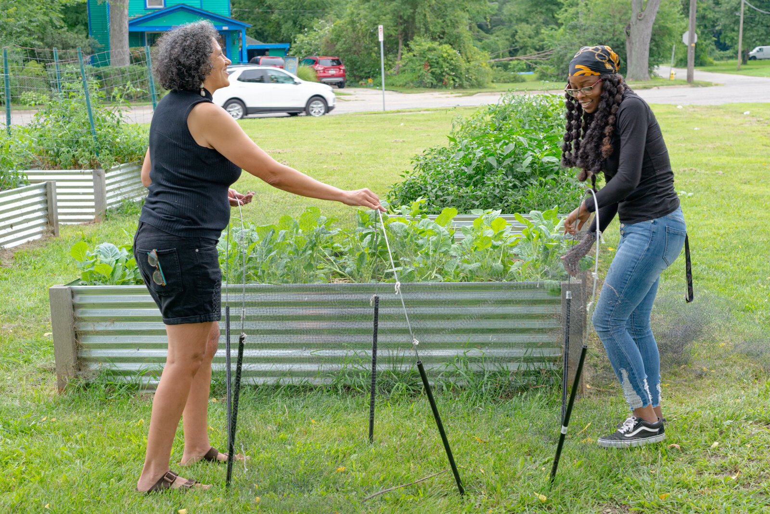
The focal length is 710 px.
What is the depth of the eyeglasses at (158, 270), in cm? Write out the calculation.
Endpoints: (151, 250), (162, 286)
Actual span ~ 14.9 cm
Span in pixels = sqrt((162 - 151)**2 + (286 - 250)**2) = 38 px
Depth = focal length * actual span / span in pixels = 710 * 14.9 / 38 = 278.4 cm
